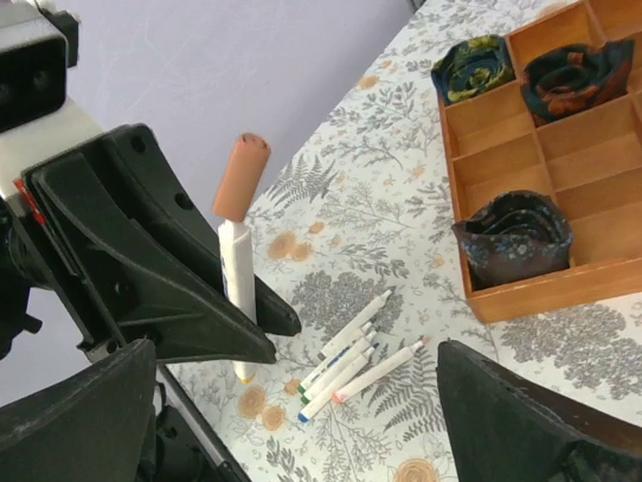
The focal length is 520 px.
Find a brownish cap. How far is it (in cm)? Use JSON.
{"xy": [250, 154], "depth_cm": 17.2}
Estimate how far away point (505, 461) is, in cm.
10.0
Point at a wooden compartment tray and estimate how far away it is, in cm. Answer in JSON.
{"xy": [584, 162], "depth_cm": 50.2}
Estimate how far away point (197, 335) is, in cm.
23.3
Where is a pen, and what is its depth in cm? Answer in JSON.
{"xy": [406, 352], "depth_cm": 49.7}
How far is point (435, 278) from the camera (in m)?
0.53
